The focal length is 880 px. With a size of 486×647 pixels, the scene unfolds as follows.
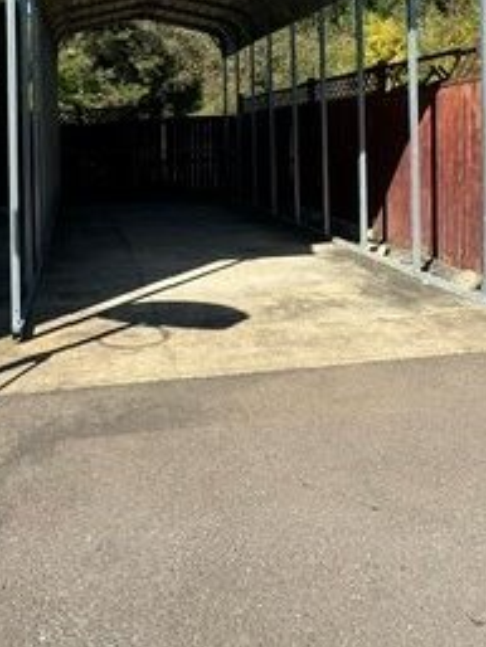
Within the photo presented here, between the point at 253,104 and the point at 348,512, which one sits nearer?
the point at 348,512

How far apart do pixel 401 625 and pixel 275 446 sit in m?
1.35

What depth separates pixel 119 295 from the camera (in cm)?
735

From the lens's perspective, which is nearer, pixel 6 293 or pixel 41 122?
pixel 6 293

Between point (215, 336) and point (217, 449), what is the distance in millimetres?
2007

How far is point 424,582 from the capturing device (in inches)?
116

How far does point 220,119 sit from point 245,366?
43.9 feet

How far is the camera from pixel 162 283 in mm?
7933

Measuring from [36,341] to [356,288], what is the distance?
9.64 ft

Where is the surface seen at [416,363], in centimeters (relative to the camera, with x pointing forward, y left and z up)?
(527, -98, -20)

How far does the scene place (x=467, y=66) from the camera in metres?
7.32

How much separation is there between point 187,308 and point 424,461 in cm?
327

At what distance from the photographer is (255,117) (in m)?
14.7

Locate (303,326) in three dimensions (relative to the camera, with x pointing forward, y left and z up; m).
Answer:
(6.19, -0.40, 0.01)

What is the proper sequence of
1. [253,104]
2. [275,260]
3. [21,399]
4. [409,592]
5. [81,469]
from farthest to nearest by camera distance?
[253,104] > [275,260] > [21,399] > [81,469] > [409,592]

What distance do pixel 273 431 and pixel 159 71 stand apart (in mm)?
22813

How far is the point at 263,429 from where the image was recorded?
13.8 ft

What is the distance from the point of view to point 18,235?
5.52 meters

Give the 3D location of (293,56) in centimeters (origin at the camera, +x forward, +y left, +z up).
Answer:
(1166, -70, 364)

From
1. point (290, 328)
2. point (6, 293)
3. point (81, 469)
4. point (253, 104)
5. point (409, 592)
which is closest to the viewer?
point (409, 592)

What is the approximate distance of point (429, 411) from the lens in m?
4.47

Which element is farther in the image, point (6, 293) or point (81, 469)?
point (6, 293)

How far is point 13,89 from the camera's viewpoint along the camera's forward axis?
5.68 metres
